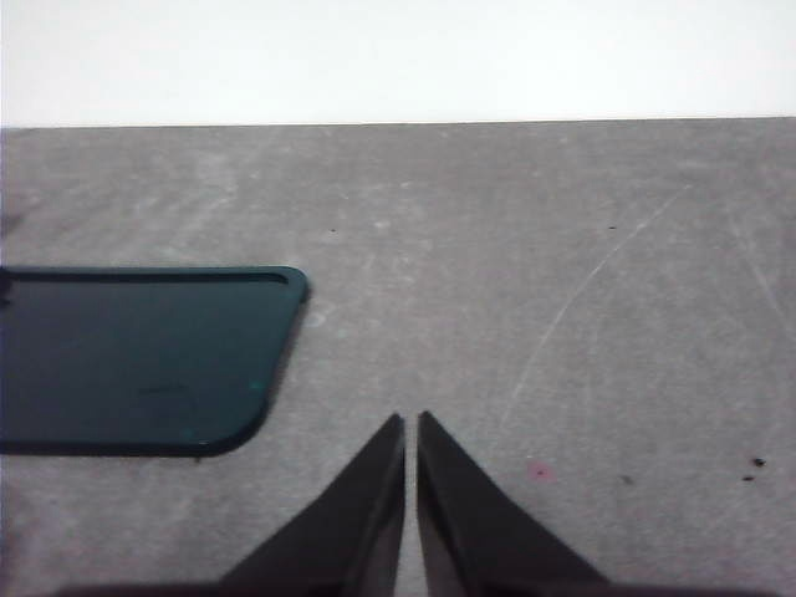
quick check: the dark tray seen at (137, 361) left or right of the tool tip
left
With 30 cm more along my pointing direction, would I still be short of the dark tray seen at (137, 361)? Write 1 for yes and 0 for no.
0
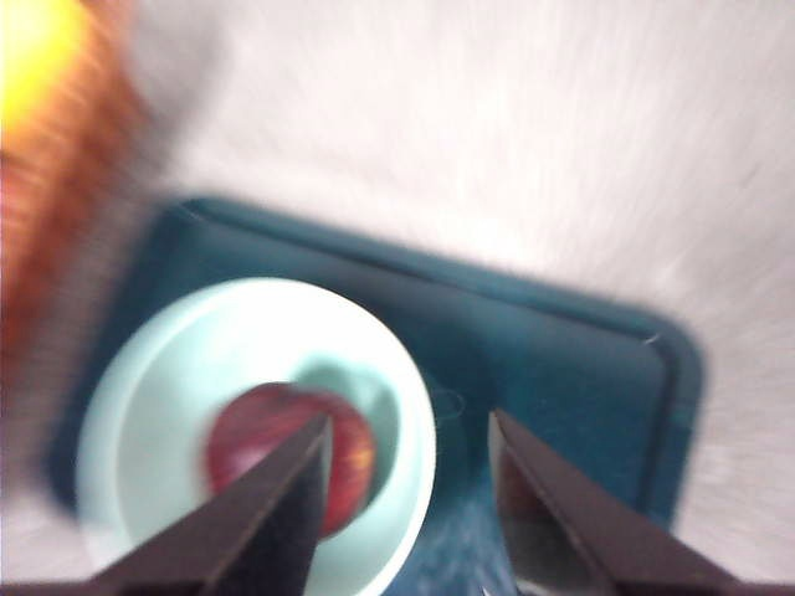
quick check: the dark glossy round plum seen at (349, 462) left or right of the tool tip
left
With 2 cm more along my pointing direction, would I still be short of the dark glossy round plum seen at (349, 462)? Write 1 for yes and 0 for no.
1
